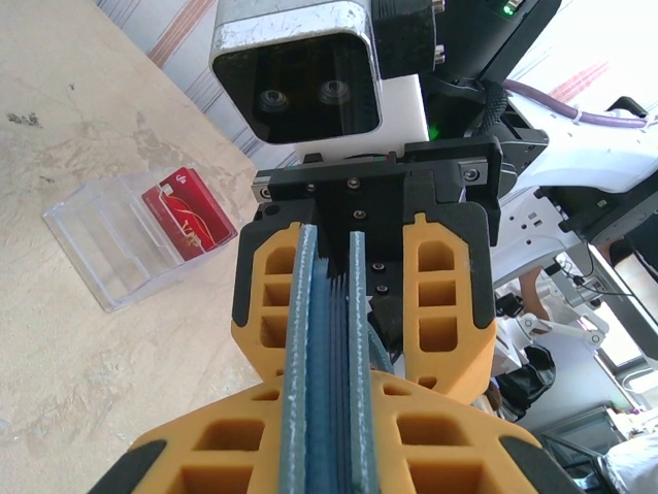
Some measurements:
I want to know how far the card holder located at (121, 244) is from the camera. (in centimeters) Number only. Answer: 39.4
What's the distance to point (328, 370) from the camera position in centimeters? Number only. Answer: 6.3
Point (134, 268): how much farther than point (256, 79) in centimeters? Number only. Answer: 28.5
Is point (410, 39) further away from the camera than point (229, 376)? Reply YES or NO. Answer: NO
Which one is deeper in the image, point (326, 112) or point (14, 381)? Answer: point (14, 381)
